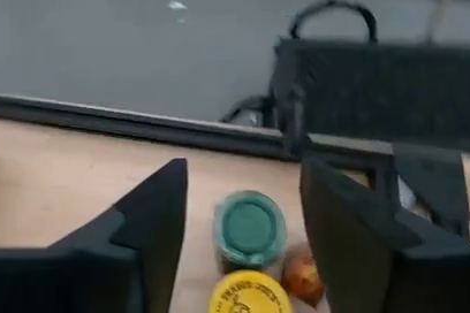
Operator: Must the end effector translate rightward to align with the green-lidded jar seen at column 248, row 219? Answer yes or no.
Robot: Yes.
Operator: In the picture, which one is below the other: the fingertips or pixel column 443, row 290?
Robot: Pixel column 443, row 290.
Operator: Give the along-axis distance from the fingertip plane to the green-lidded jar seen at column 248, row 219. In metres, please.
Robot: 0.098
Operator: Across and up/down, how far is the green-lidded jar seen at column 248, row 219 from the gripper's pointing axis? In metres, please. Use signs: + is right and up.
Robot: 0.015, -0.091
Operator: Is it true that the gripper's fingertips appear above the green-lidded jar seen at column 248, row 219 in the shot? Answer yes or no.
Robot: Yes.
